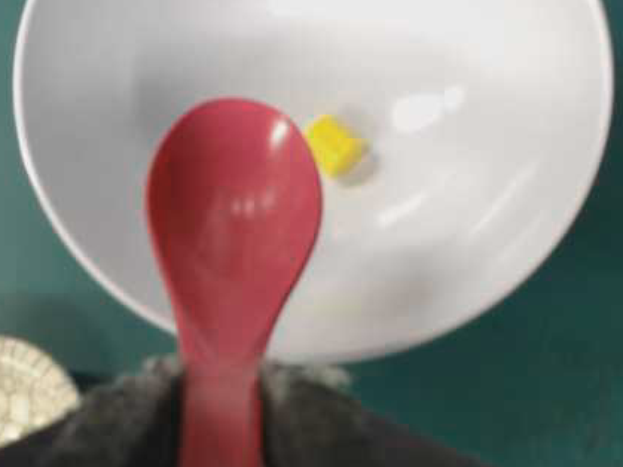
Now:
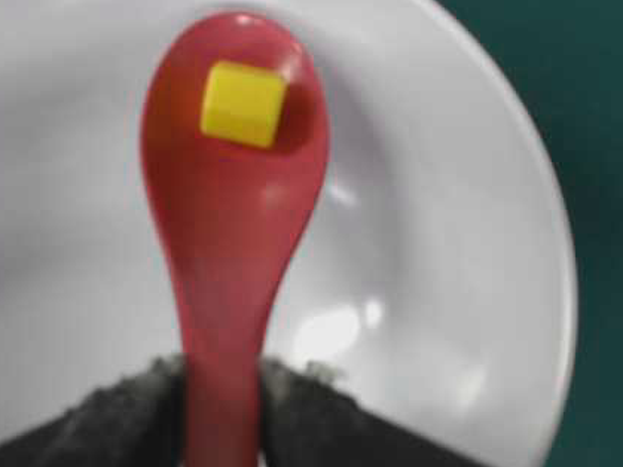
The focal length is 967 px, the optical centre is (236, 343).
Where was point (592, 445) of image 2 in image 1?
[613, 278]
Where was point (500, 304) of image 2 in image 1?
[553, 109]
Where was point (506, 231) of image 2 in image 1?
[562, 52]
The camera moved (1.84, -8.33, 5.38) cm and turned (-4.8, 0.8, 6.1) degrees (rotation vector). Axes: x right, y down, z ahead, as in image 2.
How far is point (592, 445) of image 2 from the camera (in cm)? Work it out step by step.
In image 1: (613, 278)
Lens distortion: small
Corrected for the turn = (613, 278) rotated by (4.8, -0.8, -6.1) degrees = (588, 157)
Disparity in y = 157 - 445 = -288 px
Pixels from centre = 157 - 343 = -186 px
Depth = (focal length · move down - pixels from centre · move ahead) / disparity = (967 · (-8.33) - (-186) · 5.38) / (-288) = (-8055.11 - (-1000.68)) / (-288) = -7054.43 / (-288) = 24.5 cm
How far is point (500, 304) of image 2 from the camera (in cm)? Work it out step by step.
In image 1: (553, 109)
Lens distortion: small
Corrected for the turn = (553, 109) rotated by (4.8, -0.8, -6.1) degrees = (515, -10)
Disparity in y = -10 - 304 = -314 px
Pixels from centre = -10 - 343 = -353 px
Depth = (focal length · move down - pixels from centre · move ahead) / disparity = (967 · (-8.33) - (-353) · 5.38) / (-314) = (-8055.11 - (-1899.14)) / (-314) = -6155.97 / (-314) = 19.6 cm
